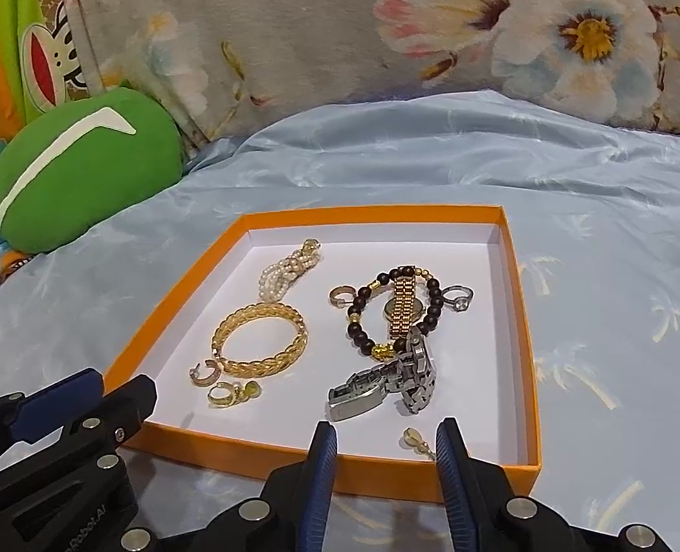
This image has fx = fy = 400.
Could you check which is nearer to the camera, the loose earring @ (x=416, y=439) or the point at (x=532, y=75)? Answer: the loose earring @ (x=416, y=439)
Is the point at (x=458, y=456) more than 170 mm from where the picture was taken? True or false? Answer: false
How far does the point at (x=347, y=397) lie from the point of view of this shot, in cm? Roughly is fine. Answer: approximately 17 cm
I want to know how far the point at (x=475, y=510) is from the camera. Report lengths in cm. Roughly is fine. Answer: approximately 7 cm
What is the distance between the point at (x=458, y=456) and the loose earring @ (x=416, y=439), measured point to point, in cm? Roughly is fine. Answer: approximately 7 cm
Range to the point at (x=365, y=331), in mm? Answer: approximately 225 mm
